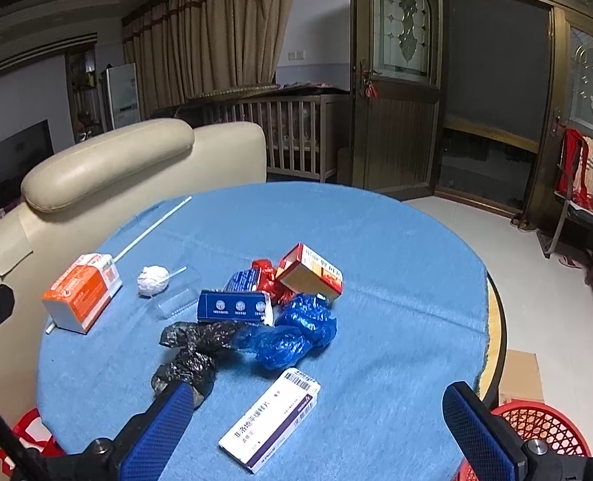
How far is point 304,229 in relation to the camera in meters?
0.63

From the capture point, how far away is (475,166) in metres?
2.46

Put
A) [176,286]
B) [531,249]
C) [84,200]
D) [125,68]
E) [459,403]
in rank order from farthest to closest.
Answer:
[125,68]
[531,249]
[84,200]
[176,286]
[459,403]

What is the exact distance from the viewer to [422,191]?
2521mm

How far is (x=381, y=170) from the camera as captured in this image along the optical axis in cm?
220.2

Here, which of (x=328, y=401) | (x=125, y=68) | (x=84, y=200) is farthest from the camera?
(x=125, y=68)

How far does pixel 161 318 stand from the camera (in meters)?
0.40

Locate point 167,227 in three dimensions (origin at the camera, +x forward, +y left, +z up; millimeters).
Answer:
(677, 309, 40)

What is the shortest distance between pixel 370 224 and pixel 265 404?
47.4cm

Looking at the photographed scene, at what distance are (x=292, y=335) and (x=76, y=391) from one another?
12.10 inches

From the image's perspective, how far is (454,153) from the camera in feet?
8.26

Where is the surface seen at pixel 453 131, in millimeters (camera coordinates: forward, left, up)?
(2424, -1425, 1089)

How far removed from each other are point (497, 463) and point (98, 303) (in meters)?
0.53

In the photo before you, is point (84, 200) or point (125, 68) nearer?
point (84, 200)

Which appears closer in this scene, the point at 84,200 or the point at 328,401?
the point at 328,401

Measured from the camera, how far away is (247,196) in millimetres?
822

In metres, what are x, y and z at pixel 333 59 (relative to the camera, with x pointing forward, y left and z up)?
(2.473, -0.314, 1.746)

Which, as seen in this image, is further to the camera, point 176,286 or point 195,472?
point 176,286

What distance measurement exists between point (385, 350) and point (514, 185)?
9.371 feet

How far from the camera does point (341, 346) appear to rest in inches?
13.73

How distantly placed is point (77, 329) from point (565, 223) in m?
3.10

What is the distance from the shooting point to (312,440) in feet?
0.79

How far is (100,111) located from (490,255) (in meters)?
4.91
